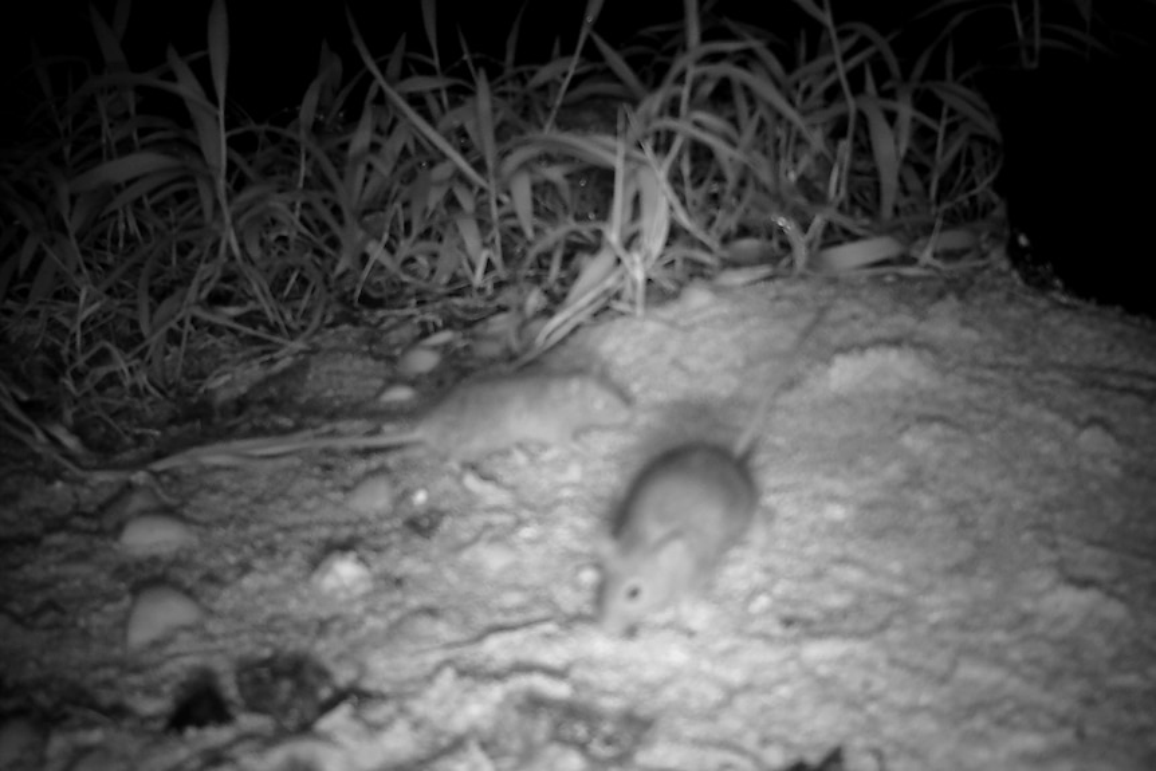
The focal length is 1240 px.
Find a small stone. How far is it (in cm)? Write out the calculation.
Location: (160, 614)
Endpoints: (125, 632), (192, 600)
Apparent size = √((192 - 125)² + (632 - 600)²) = 74 px
Actual size ≈ 2.3 cm
Depth = focal length · actual size / apparent size = 1240 · 2.3 / 74 = 38.5 cm
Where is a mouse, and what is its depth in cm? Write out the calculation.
Location: (457, 420)
Endpoints: (152, 464), (630, 400)
Apparent size = √((630 - 152)² + (464 - 400)²) = 482 px
Actual size ≈ 17.0 cm
Depth = focal length · actual size / apparent size = 1240 · 17.0 / 482 = 43.7 cm
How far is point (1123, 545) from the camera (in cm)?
36.0
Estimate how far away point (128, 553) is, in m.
0.42
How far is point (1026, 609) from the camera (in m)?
0.35
